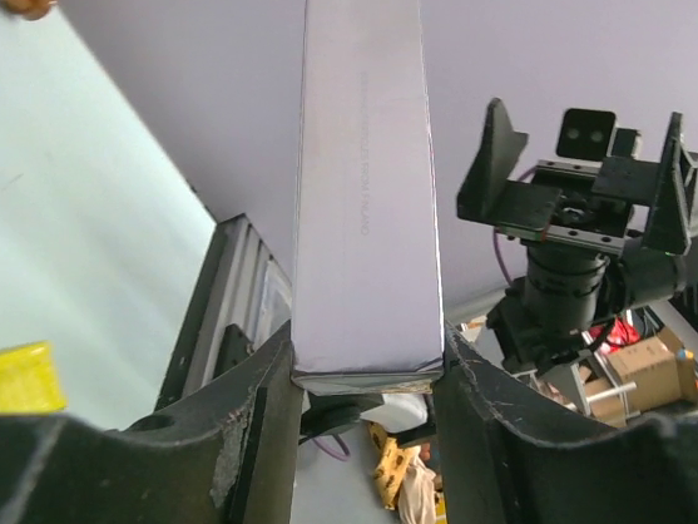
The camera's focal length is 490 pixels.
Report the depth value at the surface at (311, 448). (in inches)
23.5 in.
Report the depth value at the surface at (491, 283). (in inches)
31.0 in.
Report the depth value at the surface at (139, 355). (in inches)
15.1 in.
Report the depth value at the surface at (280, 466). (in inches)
3.7 in.
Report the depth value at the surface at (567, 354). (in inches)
16.4 in.
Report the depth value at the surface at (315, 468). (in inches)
23.1 in.
